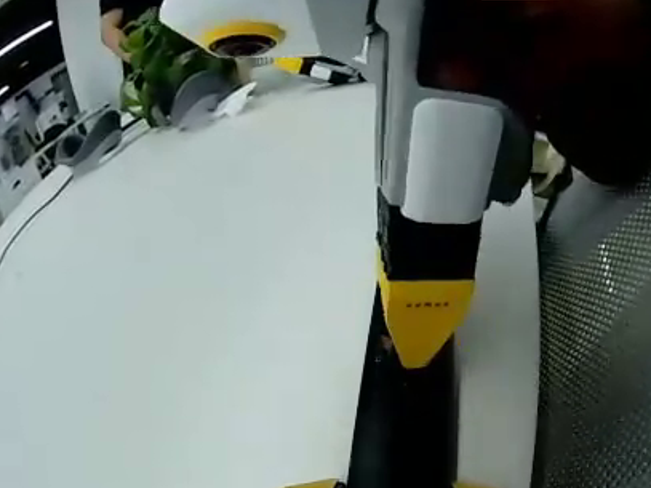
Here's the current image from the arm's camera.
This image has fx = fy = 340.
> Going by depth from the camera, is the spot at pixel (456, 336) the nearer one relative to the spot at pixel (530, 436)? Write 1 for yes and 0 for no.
0
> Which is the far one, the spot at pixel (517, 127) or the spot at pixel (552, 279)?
the spot at pixel (552, 279)
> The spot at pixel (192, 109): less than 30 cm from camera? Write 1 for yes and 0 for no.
0
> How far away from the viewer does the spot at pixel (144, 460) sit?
roughly 12.8 cm
